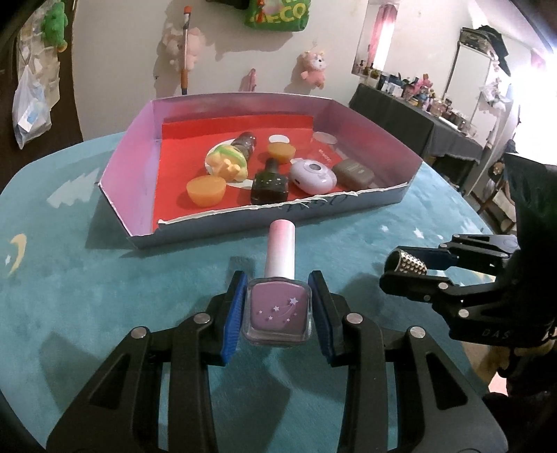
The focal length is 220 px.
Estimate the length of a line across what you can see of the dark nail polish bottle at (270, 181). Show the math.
Real span ≈ 3.3 cm
Endpoints: (253, 181), (287, 181)
Span in the image = 287 − 253 = 34 px
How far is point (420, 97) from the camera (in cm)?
120.7
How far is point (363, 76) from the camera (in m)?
1.20
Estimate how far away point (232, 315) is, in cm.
8.1
